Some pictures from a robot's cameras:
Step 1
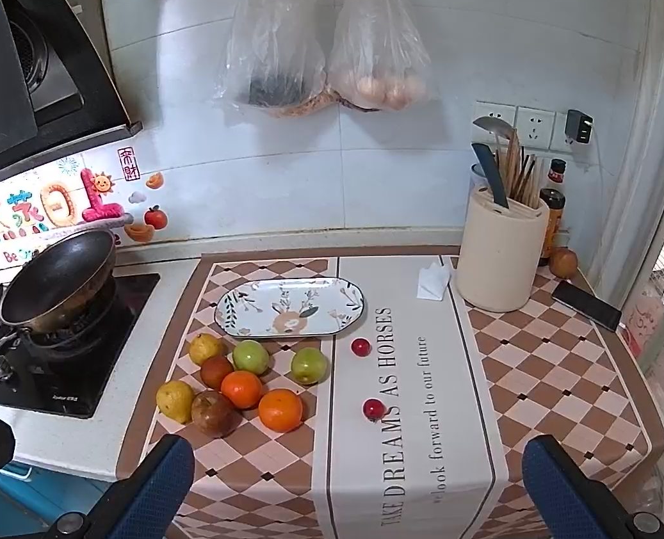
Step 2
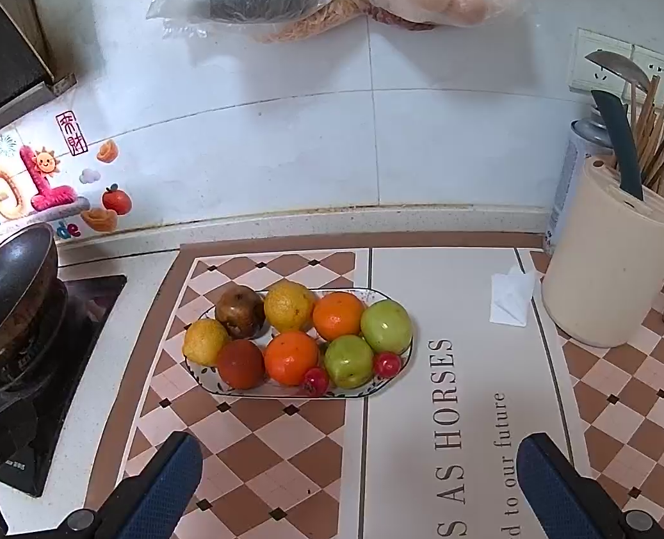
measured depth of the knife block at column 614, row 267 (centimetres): 35
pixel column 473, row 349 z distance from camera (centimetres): 45
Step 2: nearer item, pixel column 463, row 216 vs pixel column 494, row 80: pixel column 494, row 80
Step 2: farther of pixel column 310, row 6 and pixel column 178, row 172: pixel column 178, row 172
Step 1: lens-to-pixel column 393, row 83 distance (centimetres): 61
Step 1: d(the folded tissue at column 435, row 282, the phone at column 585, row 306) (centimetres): 33
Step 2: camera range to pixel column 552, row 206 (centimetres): 57
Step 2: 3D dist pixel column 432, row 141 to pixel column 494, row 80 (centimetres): 13
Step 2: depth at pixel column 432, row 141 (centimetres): 52
